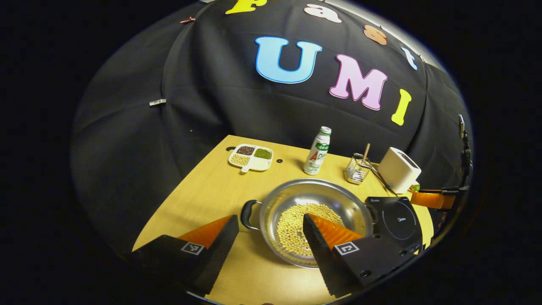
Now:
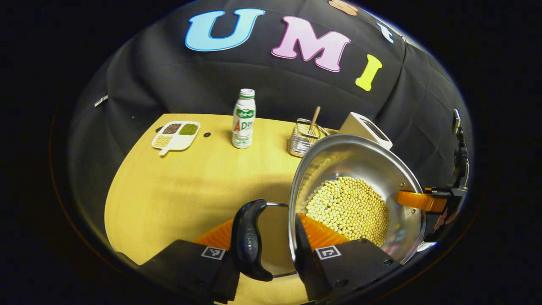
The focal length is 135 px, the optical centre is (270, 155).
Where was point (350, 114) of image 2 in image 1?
[390, 149]
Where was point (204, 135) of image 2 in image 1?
[277, 161]
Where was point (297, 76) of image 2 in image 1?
[347, 114]
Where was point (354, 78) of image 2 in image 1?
[390, 114]
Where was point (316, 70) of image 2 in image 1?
[362, 110]
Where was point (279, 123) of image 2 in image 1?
[335, 156]
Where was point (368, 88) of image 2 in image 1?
[401, 123]
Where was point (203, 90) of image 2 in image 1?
[270, 120]
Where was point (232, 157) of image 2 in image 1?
hidden
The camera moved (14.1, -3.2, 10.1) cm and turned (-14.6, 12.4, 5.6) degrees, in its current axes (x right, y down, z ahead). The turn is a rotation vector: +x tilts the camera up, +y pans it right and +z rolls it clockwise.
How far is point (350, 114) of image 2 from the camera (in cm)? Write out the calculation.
In image 1: (390, 149)
Lens distortion: too large to triangulate
Estimated depth ≈ 49.8 cm
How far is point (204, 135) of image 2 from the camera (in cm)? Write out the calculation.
In image 1: (277, 161)
Lens distortion: too large to triangulate
Estimated depth ≈ 44.3 cm
